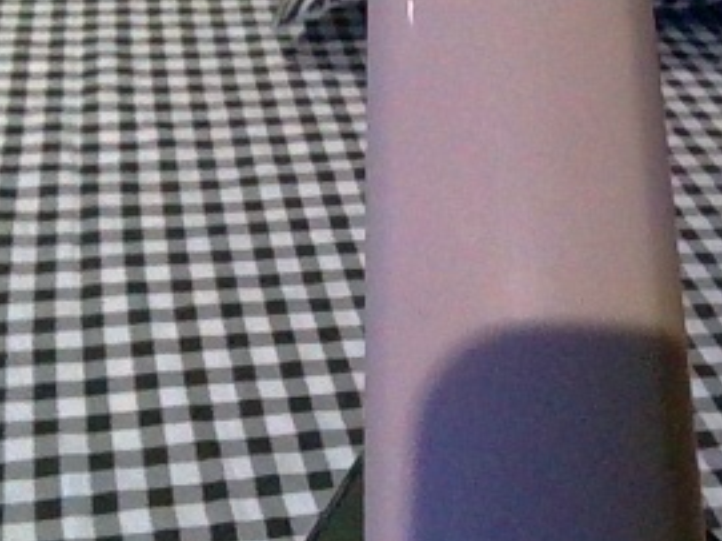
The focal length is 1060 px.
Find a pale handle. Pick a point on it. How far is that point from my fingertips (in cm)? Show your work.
Where the fingertips would meet: at (487, 478), depth ≈ 10.0 cm
Pale handle: at (512, 123), depth ≈ 7.9 cm
Forward = object depth − fingertip depth = 7.9 − 10.0 = -2.1 cm
Right of the fingertips ≈ 0.0 cm
Down from the fingertips ≈ -3.1 cm
Straight-line distance = √(forward² + right² + down²) = √((-2.1)² + 0.0² + (-3.1)²) = 3.7 cm
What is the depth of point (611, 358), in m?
0.07
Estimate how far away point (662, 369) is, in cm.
7.5
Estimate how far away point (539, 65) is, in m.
0.08
